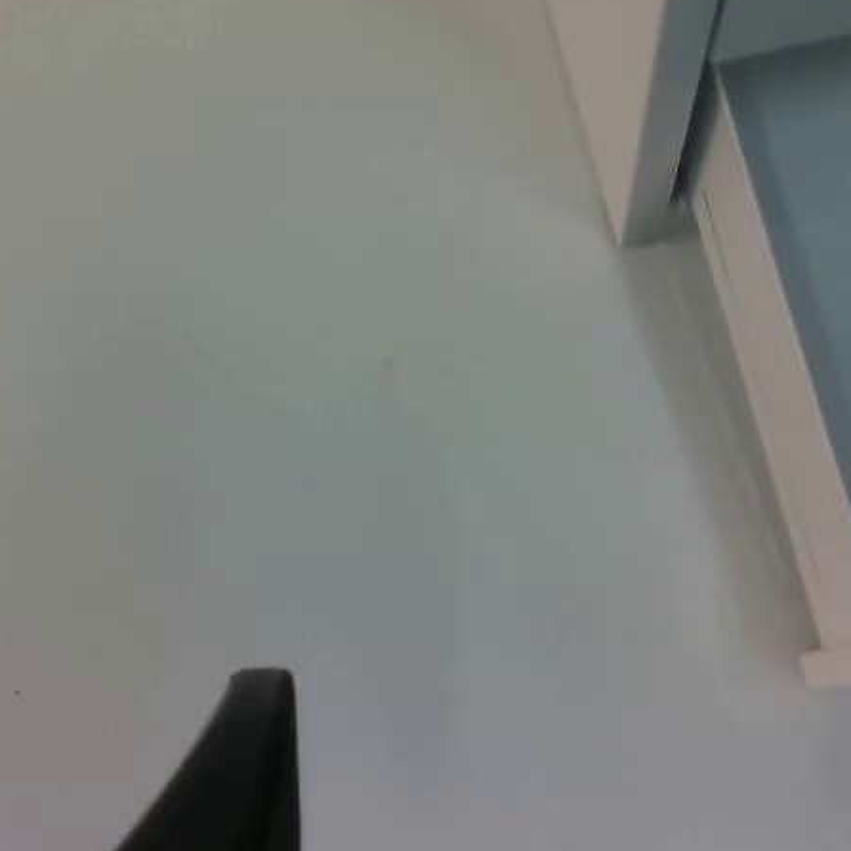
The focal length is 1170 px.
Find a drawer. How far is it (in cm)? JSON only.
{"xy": [806, 182], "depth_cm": 41.8}
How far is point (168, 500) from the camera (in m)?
0.431
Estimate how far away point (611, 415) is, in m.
0.419
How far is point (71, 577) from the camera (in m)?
0.425
